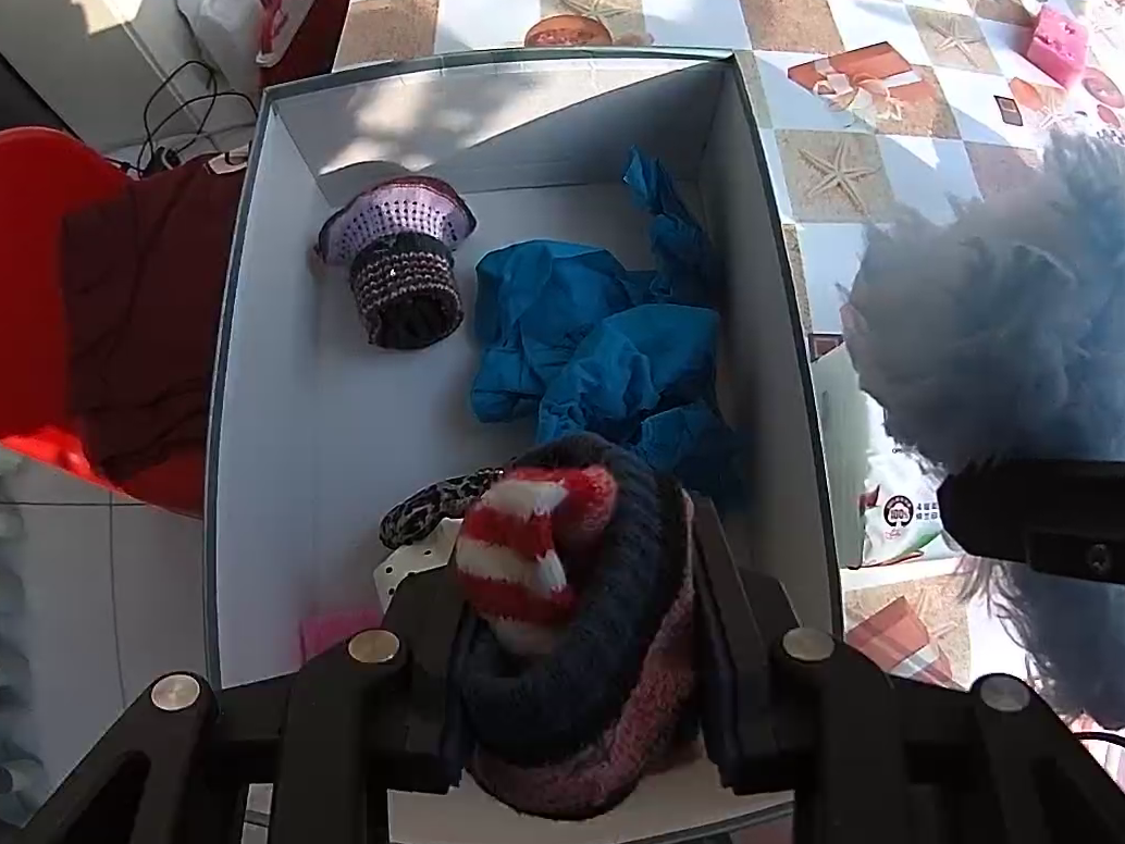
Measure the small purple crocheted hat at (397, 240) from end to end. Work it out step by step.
True size: about 7.7 cm
Edges: (368, 190), (453, 333)
Size in the image = sqrt((453 - 368)^2 + (333 - 190)^2) = 166 px
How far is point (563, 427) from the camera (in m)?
0.25
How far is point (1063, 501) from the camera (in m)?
0.08
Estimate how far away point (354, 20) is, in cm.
38.3
